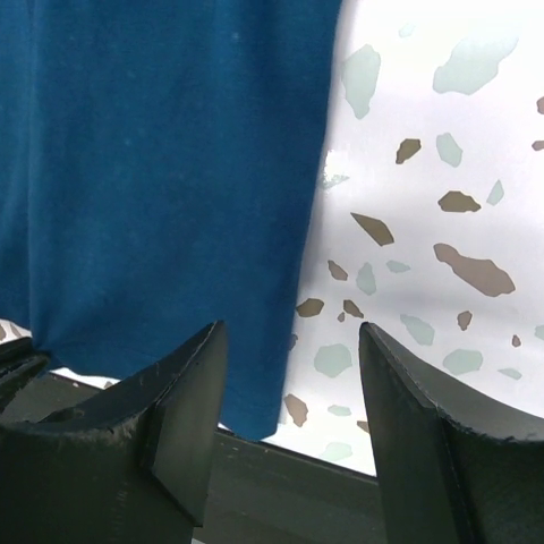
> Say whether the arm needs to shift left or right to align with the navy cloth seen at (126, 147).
Left
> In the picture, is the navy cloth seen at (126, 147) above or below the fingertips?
Above
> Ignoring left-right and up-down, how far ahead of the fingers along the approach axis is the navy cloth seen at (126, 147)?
Approximately 7.8 cm
